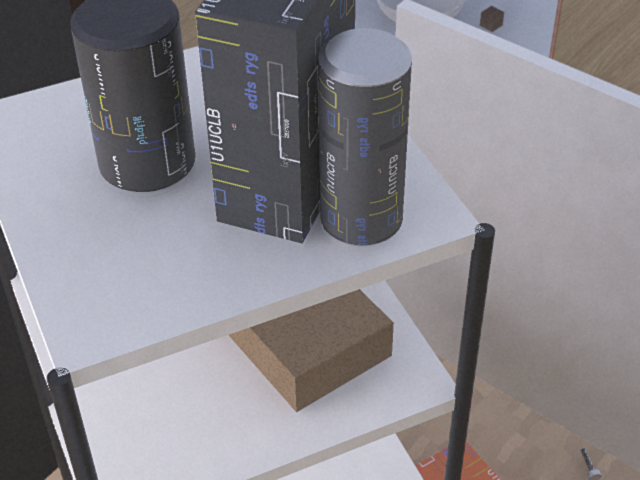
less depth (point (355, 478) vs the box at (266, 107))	box at (266, 107)
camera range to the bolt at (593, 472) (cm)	121
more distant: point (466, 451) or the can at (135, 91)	point (466, 451)
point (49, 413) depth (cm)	107
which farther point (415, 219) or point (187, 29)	point (187, 29)
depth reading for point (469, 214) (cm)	74
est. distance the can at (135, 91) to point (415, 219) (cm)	20
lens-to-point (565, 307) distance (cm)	153
